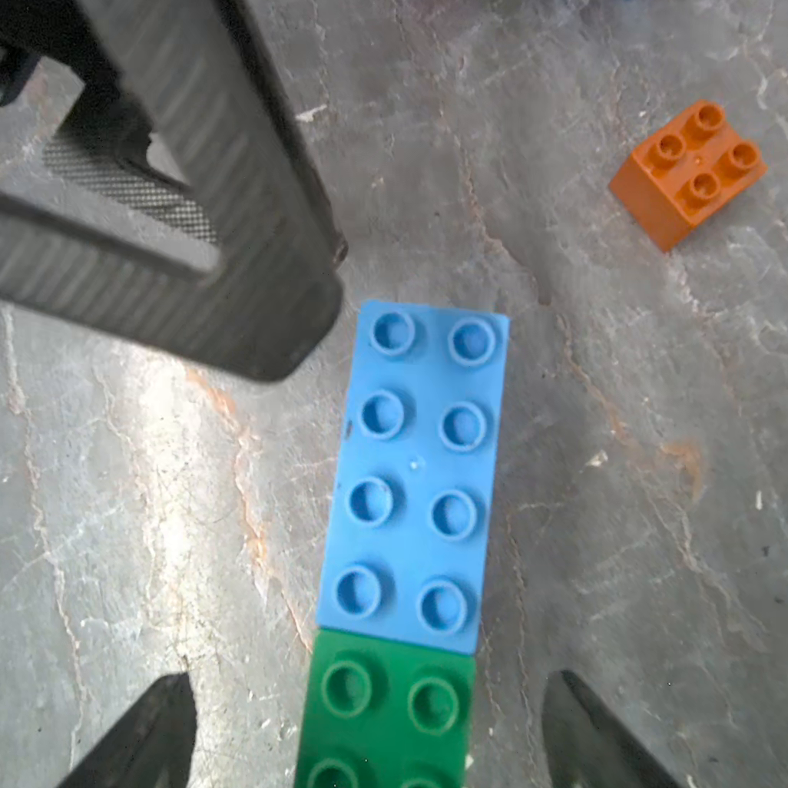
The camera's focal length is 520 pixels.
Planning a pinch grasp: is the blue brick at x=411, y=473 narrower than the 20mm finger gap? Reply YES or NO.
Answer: NO
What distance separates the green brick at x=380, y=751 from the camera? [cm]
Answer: The green brick at x=380, y=751 sits about 9.5cm away.
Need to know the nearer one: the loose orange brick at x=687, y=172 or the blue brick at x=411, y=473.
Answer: Should be the blue brick.
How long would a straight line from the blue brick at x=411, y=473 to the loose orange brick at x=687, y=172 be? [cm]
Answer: It's about 14.6cm.
